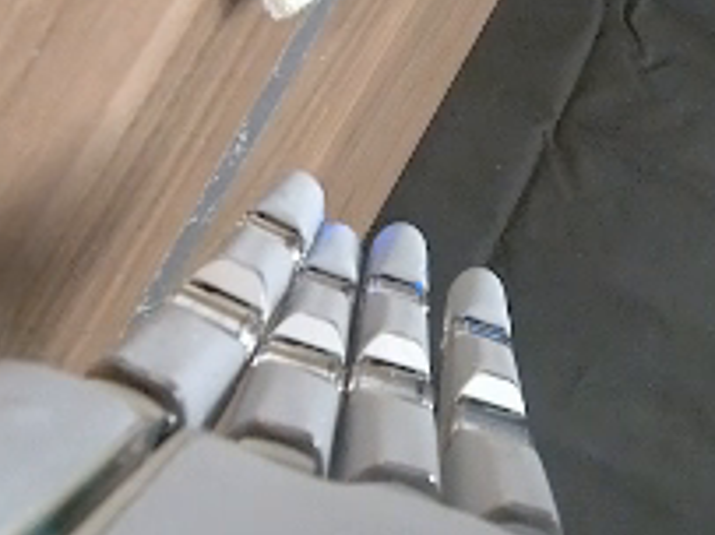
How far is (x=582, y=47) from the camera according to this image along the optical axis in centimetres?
56.3

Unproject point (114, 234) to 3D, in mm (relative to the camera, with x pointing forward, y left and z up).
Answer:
(255, 72, 9)

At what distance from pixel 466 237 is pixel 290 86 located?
0.880ft

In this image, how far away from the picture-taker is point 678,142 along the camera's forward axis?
21.44 inches

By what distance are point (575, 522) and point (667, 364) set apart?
12.2 cm

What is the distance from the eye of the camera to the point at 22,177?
20.5 centimetres

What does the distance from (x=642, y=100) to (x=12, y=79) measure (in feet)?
1.54

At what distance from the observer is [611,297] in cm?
54.0

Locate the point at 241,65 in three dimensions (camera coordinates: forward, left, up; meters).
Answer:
(0.273, 0.036, 0.062)

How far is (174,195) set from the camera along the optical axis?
277 millimetres

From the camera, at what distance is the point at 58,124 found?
206 mm

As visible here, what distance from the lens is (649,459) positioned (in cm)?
52.3

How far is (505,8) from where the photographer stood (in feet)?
1.89

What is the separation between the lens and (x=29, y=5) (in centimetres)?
17.9

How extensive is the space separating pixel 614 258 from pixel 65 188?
415 mm

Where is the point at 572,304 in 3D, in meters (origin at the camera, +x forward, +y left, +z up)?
(0.543, -0.156, -0.025)
